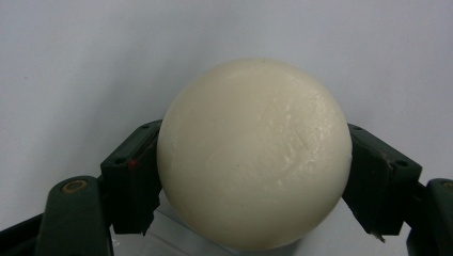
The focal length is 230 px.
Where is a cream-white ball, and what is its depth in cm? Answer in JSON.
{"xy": [253, 144], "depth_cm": 6.6}
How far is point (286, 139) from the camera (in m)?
0.07
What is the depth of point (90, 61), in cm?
11.6
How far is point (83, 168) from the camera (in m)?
0.11
